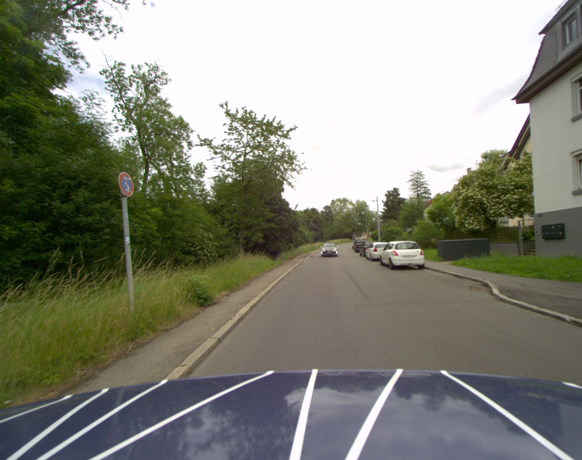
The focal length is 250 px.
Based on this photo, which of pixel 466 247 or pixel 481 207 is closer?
pixel 466 247

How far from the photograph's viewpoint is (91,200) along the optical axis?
10965 millimetres

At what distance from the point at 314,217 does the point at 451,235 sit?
47080 millimetres

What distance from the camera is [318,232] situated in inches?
2582

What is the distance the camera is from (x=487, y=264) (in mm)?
10607

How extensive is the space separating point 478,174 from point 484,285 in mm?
13061

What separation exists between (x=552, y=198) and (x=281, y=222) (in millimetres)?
27241

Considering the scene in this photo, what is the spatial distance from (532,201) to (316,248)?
1285 inches

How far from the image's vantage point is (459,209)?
18.4 meters

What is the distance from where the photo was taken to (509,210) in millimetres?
15050

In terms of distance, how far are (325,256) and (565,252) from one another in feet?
58.1

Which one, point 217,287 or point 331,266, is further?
point 331,266

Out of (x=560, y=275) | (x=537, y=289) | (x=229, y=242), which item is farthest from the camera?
(x=229, y=242)

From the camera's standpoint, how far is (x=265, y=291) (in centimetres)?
838

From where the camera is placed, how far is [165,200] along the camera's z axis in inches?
666

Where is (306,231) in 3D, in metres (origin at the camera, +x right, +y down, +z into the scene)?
(3.53, 0.52, 52.97)

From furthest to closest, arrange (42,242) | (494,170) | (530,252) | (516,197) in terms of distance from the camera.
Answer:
(494,170)
(516,197)
(530,252)
(42,242)

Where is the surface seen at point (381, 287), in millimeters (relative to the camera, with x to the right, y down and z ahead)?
(3123, 1965, 8196)

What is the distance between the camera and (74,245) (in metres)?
10.2

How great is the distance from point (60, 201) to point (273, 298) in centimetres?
859

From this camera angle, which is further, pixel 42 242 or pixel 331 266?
pixel 331 266

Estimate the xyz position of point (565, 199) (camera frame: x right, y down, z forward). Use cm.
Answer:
(1321, -145, 1082)

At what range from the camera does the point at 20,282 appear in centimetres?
936
